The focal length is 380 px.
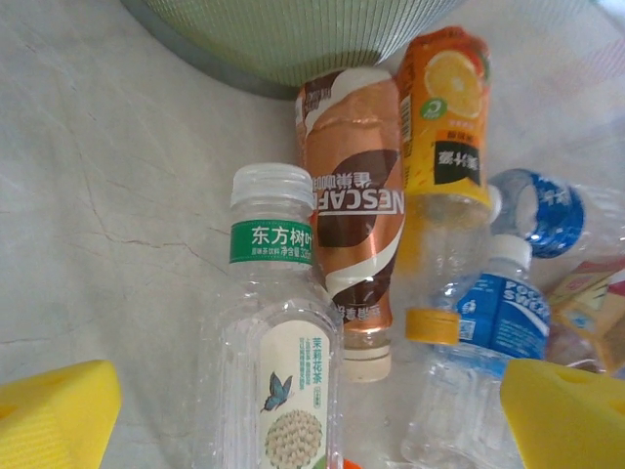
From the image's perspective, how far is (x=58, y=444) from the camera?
7.2cm

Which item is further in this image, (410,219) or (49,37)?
(410,219)

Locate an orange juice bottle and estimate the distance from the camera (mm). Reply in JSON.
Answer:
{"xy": [444, 117], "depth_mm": 235}

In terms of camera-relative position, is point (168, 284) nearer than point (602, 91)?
Yes

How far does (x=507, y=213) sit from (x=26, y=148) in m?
0.28

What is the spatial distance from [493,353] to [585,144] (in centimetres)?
34.2

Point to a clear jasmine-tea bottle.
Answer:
(278, 323)

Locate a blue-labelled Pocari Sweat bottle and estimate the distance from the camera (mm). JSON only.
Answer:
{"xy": [488, 333], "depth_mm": 221}

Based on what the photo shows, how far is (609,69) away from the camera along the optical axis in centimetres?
49.7

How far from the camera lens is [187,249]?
0.20 m

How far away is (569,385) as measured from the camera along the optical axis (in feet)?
0.24

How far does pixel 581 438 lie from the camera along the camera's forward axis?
2.67 inches

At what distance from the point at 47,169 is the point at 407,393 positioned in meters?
0.24

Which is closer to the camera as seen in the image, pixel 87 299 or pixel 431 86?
pixel 87 299

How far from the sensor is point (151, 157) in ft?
0.65

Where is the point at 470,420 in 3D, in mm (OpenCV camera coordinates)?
(109, 124, 254)

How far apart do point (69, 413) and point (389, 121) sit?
0.18 meters

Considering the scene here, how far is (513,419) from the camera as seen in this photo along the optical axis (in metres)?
0.09

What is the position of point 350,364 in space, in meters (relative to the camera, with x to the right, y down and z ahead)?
(0.023, 0.069, 0.205)

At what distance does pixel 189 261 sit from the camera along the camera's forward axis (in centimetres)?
19.7
